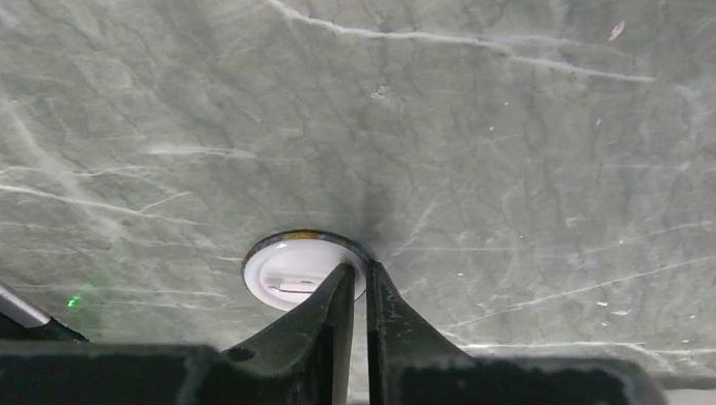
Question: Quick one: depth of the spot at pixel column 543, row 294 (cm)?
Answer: 16.5 cm

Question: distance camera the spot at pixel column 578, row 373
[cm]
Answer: 3.2 cm

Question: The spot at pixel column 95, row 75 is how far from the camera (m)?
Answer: 0.102 m

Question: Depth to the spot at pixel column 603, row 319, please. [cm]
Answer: 17.9 cm

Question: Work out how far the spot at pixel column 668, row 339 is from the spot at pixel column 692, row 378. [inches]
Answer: 2.2 in

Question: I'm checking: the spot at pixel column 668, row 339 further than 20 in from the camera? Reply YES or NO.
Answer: NO

